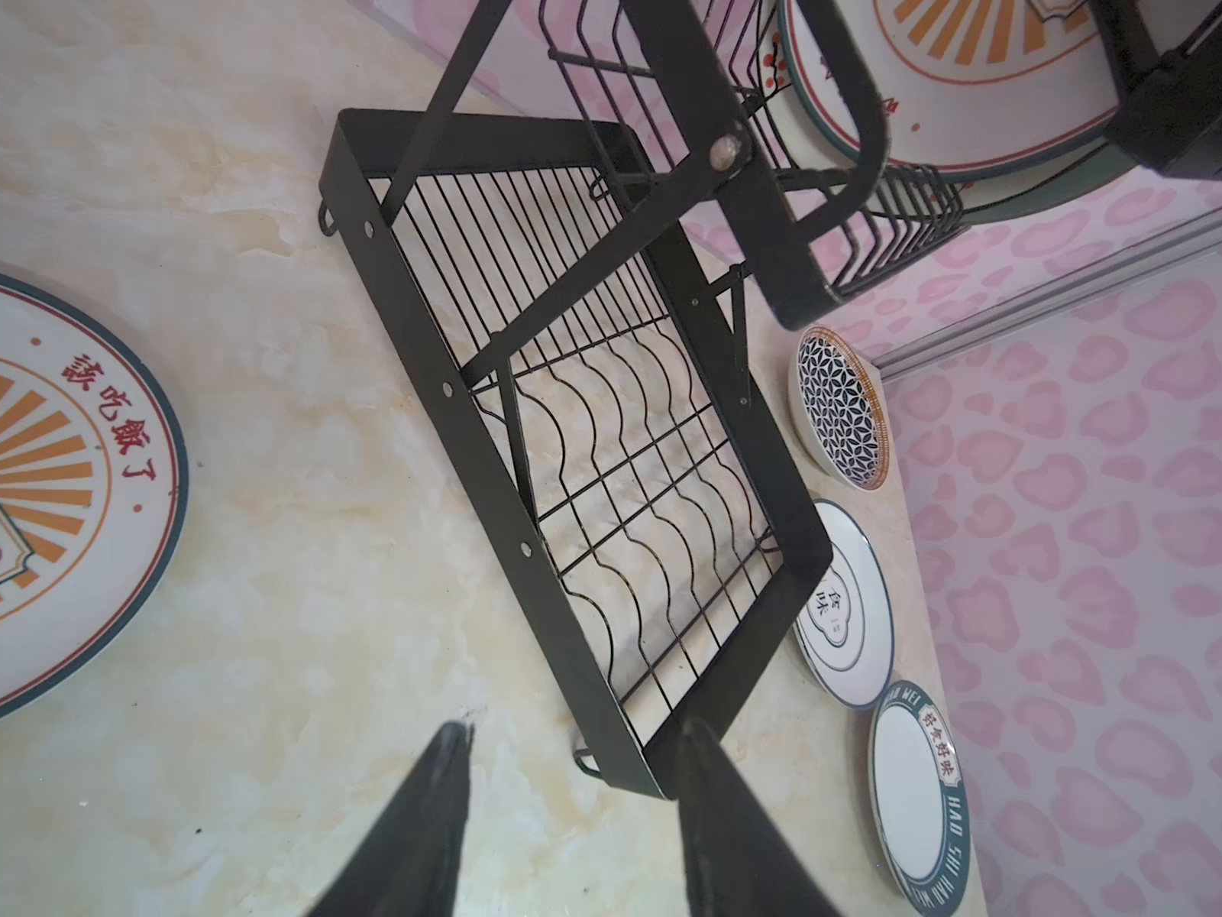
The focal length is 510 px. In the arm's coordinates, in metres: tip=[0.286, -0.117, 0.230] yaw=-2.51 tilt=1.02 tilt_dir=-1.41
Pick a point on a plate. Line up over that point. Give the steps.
Plate: at (21, 460)
Spot straight below the gripper: (311, 707)
Gap right in the picture ≈ -0.132 m
Gap up in the picture ≈ 0.093 m
Picture right, in the arm's axes = (cos(yaw), sin(yaw)) = (cos(-2.51), sin(-2.51)) = (-0.807, -0.590)
Picture up, in the arm's axes = (-sin(yaw), cos(yaw)) = (0.590, -0.807)
Move = gap right × picture right + gap up × picture up = -0.132 × (-0.807, -0.590) + 0.093 × (0.590, -0.807) = (0.161, 0.003) m
Target = tip + move = (0.286, -0.117) + (0.161, 0.003) = (0.447, -0.114) m
Distance to move = √(0.161² + 0.003²) = 0.161 m
Lined up already (within 0.02 m)? 0.161 ≥ 0.02, so no
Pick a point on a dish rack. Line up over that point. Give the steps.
Dish rack: at (490, 269)
Spot straight below the gripper: (311, 707)
Gap right in the picture ≈ 0.073 m
Gap up in the picture ≈ 0.288 m
Picture right, in the arm's axes = (cos(yaw), sin(yaw)) = (cos(-2.51), sin(-2.51)) = (-0.807, -0.590)
Picture up, in the arm's axes = (-sin(yaw), cos(yaw)) = (0.590, -0.807)
Move = gap right × picture right + gap up × picture up = 0.073 × (-0.807, -0.590) + 0.288 × (0.590, -0.807) = (0.111, -0.275) m
Target = tip + move = (0.286, -0.117) + (0.111, -0.275) = (0.397, -0.392) m
Distance to move = √(0.111² + (-0.275)²) = 0.297 m
Lined up already (within 0.02 m)? 0.297 ≥ 0.02, so no
